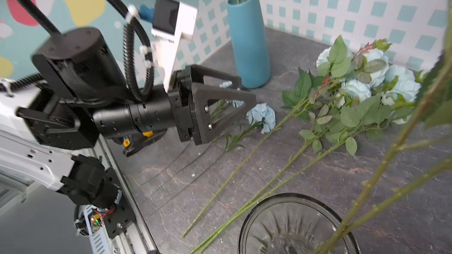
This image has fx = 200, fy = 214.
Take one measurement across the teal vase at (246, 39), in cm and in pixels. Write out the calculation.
Real span ≈ 8.6 cm
Edges: (232, 42), (265, 37)
Span in pixels = √((265 − 232)² + (42 − 37)²) = 33 px
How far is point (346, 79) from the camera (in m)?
0.443
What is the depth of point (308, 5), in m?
0.620
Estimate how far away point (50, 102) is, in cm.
26.1
